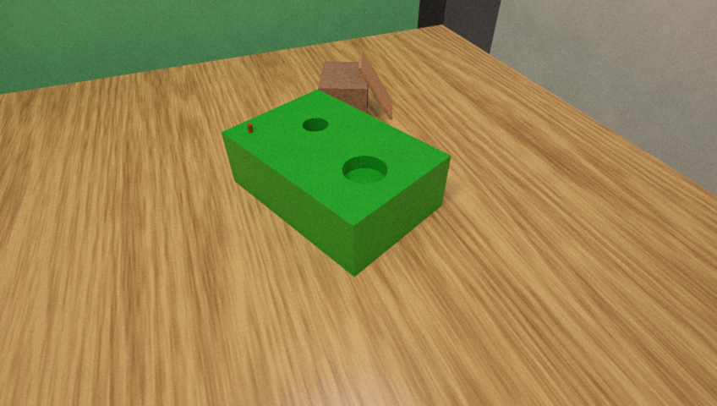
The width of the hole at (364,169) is 4.0cm.
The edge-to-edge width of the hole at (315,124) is 2.7cm.
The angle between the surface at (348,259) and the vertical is 0°.
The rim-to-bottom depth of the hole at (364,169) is 1.4cm.
